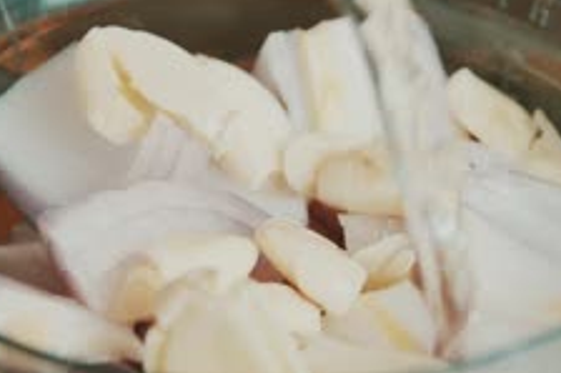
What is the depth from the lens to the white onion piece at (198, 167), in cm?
49.4
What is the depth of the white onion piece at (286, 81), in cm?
50.7
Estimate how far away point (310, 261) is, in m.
0.455
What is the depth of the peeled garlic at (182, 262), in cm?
45.5
